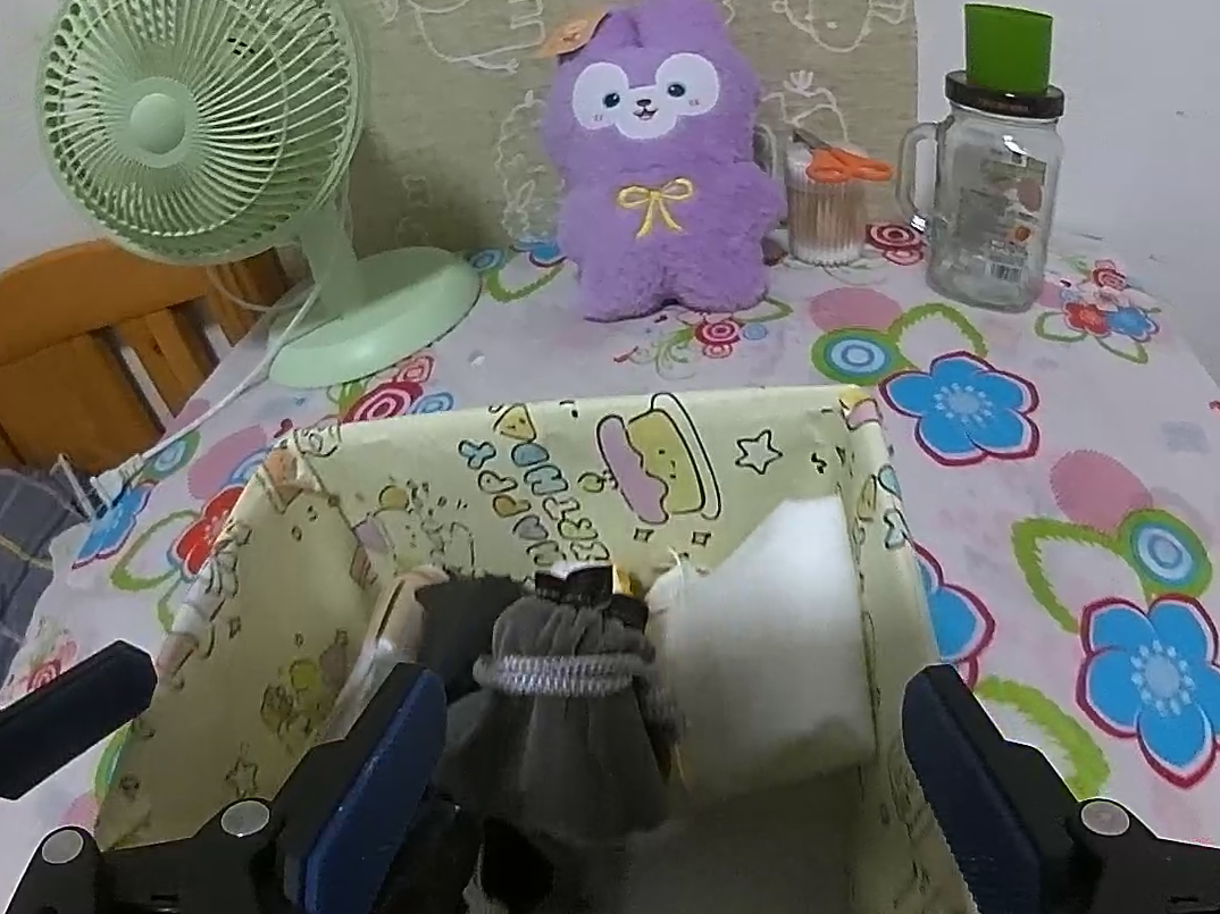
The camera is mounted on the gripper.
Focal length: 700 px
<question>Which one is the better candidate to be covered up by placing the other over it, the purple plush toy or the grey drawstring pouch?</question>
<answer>the grey drawstring pouch</answer>
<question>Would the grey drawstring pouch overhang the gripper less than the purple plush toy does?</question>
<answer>yes</answer>
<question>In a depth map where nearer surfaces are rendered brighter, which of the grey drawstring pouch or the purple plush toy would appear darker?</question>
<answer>the purple plush toy</answer>
